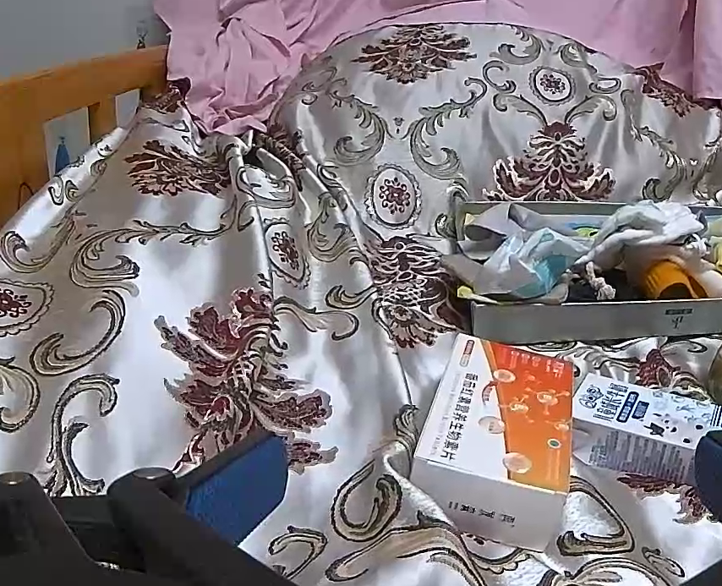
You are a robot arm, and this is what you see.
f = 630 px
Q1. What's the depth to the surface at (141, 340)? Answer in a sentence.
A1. Relative to the camera, the surface at (141, 340) sits at a depth of 13.2 in.

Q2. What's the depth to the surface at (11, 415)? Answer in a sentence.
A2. Relative to the camera, the surface at (11, 415) sits at a depth of 10.9 in.

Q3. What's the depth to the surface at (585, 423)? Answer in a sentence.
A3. Relative to the camera, the surface at (585, 423) sits at a depth of 14.1 in.

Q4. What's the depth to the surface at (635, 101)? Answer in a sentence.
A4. Relative to the camera, the surface at (635, 101) sits at a depth of 29.7 in.

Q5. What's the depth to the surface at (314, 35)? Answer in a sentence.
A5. Relative to the camera, the surface at (314, 35) sits at a depth of 43.2 in.

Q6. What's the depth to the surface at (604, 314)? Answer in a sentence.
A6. Relative to the camera, the surface at (604, 314) sits at a depth of 18.3 in.

